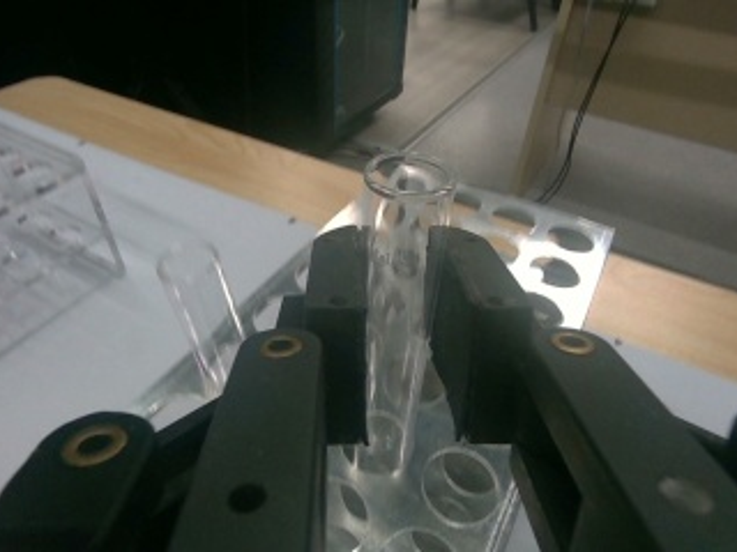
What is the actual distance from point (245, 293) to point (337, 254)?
192 millimetres

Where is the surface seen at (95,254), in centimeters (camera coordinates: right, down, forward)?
(-15.4, -1.2, 27.9)

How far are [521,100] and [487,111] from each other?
22.8 cm

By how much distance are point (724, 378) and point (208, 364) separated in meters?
0.245

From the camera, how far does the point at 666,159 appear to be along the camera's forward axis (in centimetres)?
185.9

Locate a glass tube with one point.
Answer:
[397,300]

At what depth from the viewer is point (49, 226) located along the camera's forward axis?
0.837 feet

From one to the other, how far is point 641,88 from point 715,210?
2.265ft

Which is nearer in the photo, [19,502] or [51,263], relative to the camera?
[19,502]

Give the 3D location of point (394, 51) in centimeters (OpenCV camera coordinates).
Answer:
(9.7, -81.8, 182.0)

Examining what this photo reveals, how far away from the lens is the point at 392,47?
1.798 m

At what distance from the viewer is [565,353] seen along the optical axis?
72 mm

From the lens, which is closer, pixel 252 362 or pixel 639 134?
pixel 252 362

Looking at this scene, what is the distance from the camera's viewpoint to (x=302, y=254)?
191 millimetres

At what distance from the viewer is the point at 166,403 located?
0.439 feet

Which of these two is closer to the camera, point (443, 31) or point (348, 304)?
point (348, 304)

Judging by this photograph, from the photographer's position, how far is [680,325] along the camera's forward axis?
30.0cm

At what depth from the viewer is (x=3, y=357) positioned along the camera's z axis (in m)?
0.234
